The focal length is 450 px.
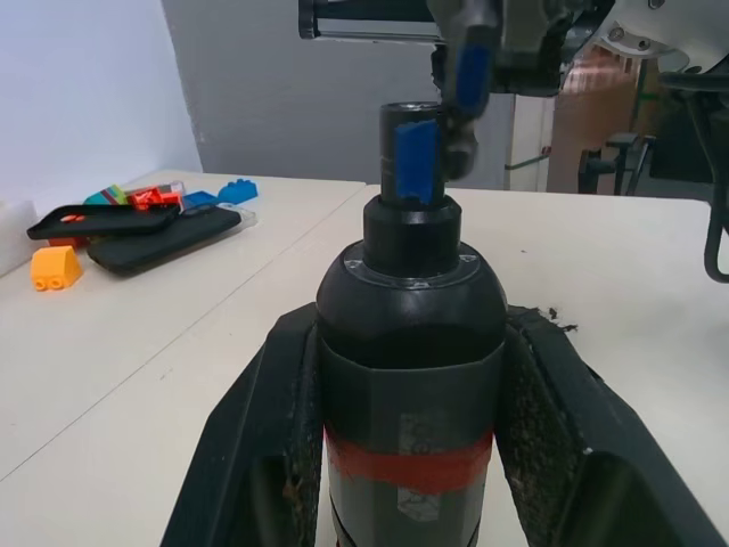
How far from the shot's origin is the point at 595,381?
0.066 meters

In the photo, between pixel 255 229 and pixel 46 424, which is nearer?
pixel 46 424

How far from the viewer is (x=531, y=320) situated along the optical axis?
0.080 metres

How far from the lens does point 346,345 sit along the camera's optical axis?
72 millimetres

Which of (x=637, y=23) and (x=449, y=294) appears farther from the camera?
(x=637, y=23)

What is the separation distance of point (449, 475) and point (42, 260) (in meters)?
0.491

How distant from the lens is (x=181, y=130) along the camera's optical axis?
0.808m

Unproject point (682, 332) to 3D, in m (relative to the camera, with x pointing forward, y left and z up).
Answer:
(0.299, -0.215, -0.038)

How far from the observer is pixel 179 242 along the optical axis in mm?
468

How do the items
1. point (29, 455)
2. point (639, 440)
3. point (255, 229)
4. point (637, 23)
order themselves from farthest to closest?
1. point (255, 229)
2. point (29, 455)
3. point (637, 23)
4. point (639, 440)

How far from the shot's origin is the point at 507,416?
79 millimetres

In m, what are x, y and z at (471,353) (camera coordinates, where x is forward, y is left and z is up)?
(0.070, -0.017, -0.012)

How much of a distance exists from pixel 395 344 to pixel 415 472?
25mm

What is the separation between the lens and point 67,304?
407mm

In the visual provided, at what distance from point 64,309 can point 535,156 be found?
987mm

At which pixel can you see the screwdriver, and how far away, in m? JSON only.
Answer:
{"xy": [411, 376], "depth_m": 0.069}

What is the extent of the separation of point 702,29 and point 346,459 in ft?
0.757

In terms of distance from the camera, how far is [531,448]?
0.228 feet
